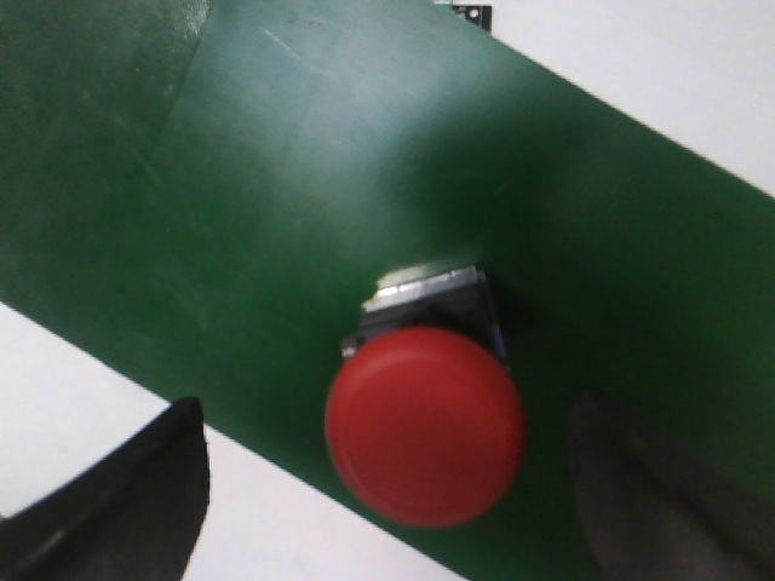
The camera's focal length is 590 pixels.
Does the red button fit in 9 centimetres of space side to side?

Yes.

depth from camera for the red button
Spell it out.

Twelve centimetres.

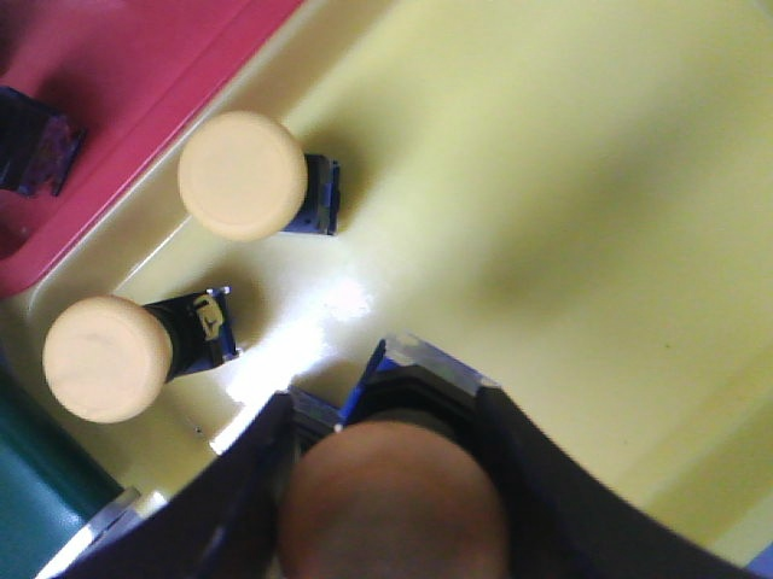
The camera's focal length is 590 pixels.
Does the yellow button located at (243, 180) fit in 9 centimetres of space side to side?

Yes.

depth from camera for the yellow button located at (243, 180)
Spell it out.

Seventeen centimetres.

